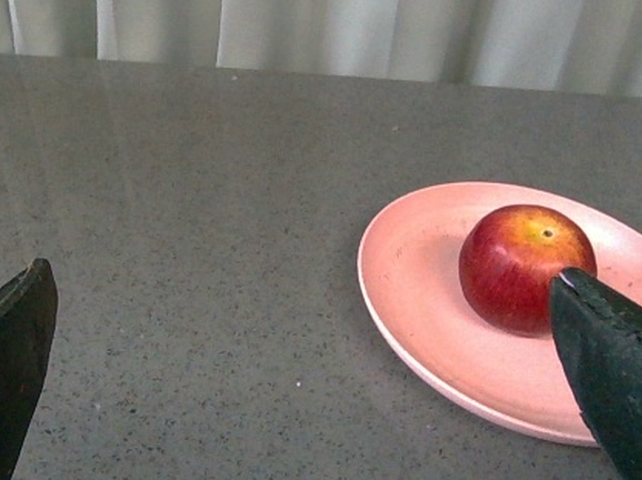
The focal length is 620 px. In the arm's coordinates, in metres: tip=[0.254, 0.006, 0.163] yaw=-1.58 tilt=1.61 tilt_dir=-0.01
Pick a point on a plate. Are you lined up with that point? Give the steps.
Plate: at (427, 317)
Going straight down, the gripper lands: below the image
Error right in the image ~ 0.120 m
Error up in the image ~ 0.230 m
Image right, in the arm's axes = (cos(yaw), sin(yaw)) = (cos(-1.58), sin(-1.58)) = (-0.009, -1.000)
Image up, in the arm's axes = (-sin(yaw), cos(yaw)) = (1.000, -0.009)
Move = error right * image right + error up * image up = 0.120 * (-0.009, -1.000) + 0.230 * (1.000, -0.009) = (0.229, -0.122) m
Goal = tip + move = (0.254, 0.006) + (0.229, -0.122) = (0.483, -0.116) m
Distance to move = sqrt(0.229**2 + (-0.122)**2) = 0.259 m
Lined up (within 0.02 m)? 0.259 >= 0.02, so no
